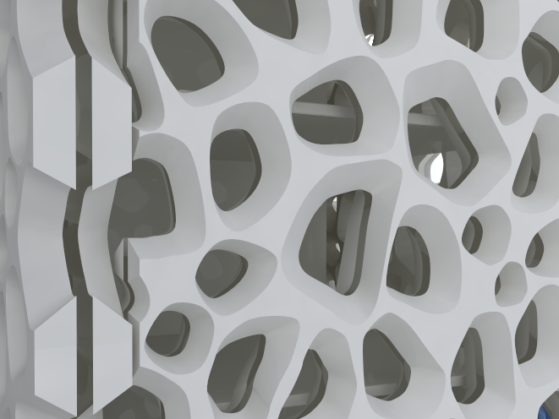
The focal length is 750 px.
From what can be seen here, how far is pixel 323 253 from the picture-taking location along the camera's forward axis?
2.18 meters

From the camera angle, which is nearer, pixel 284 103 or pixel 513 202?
pixel 284 103

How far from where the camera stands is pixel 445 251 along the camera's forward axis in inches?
48.0

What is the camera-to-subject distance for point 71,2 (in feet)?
3.74

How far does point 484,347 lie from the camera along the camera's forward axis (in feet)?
4.22

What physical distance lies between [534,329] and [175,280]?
0.79 m

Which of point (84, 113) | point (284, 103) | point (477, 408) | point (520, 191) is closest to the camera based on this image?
point (84, 113)

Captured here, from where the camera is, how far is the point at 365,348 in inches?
67.8

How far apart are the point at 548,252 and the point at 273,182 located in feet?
1.91

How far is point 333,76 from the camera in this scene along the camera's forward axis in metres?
1.14

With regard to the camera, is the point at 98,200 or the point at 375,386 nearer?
the point at 98,200

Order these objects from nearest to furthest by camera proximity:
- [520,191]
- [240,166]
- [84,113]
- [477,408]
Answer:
[84,113] < [477,408] < [520,191] < [240,166]

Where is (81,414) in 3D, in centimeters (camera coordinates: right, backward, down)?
(-27, -99, 28)

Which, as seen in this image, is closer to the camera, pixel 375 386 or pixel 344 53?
pixel 344 53

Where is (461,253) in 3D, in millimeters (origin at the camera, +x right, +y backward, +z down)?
(293, -1205, 70)

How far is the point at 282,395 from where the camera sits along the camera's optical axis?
104cm

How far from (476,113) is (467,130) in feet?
0.12

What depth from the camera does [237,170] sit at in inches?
80.8

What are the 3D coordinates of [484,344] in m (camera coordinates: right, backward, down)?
(0.35, -1.29, 0.23)

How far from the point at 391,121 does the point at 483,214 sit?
254 millimetres

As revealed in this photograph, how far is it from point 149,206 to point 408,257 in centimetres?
74

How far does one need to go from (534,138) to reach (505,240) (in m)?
0.28

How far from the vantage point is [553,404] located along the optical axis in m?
1.44
